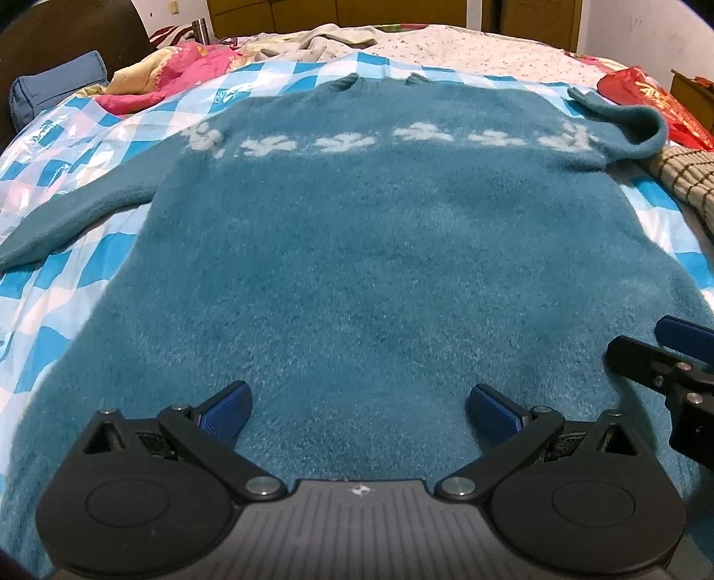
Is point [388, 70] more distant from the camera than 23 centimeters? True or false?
True.
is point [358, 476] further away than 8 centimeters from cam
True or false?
True.
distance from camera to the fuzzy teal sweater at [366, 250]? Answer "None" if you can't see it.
19.0 centimeters.
